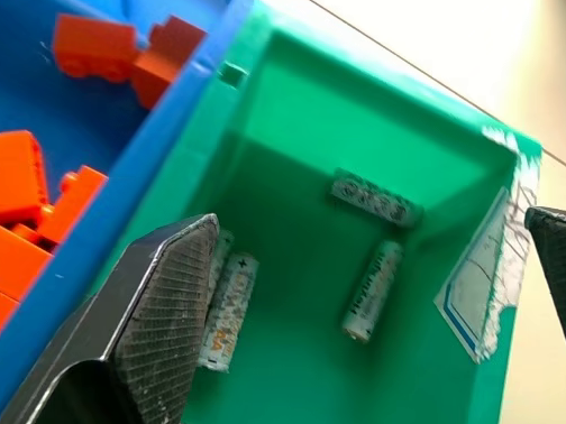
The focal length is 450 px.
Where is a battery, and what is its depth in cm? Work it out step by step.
Pixel: (371, 295)
Edge pixels: (353, 336), (394, 243)
Size in pixels = √((394 - 353)² + (336 - 243)²) = 102 px
Actual size ≈ 4.9 cm
Depth = focal length × actual size / size in pixels = 450 × 4.9 / 102 = 21.6 cm
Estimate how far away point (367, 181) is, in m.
0.22
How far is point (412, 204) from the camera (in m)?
0.22
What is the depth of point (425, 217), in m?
0.22
